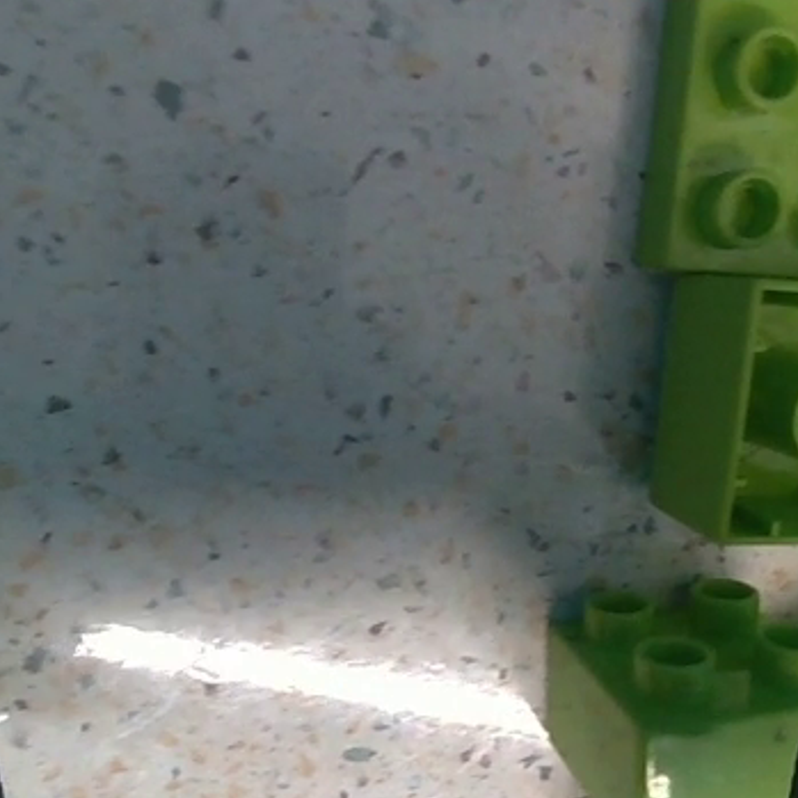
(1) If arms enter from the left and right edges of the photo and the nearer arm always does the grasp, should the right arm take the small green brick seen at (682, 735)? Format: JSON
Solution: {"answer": "yes"}
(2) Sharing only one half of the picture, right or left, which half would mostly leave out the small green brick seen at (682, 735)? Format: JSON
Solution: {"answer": "left"}
